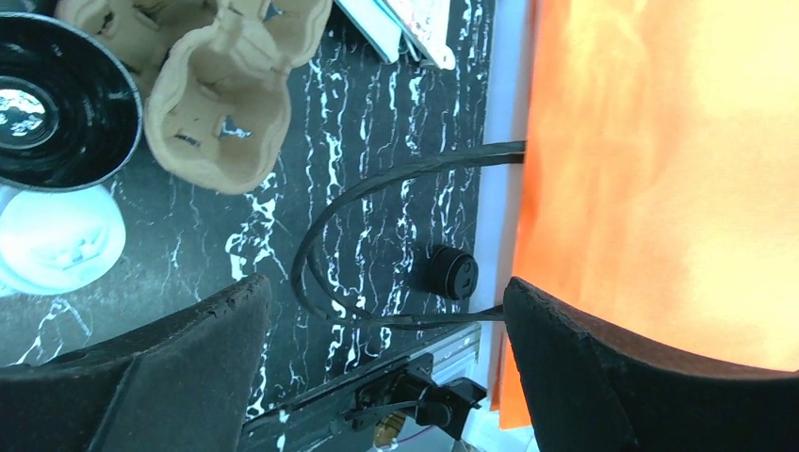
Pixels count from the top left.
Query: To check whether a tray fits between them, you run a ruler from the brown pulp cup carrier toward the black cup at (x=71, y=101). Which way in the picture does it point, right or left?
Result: left
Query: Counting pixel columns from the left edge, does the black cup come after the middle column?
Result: no
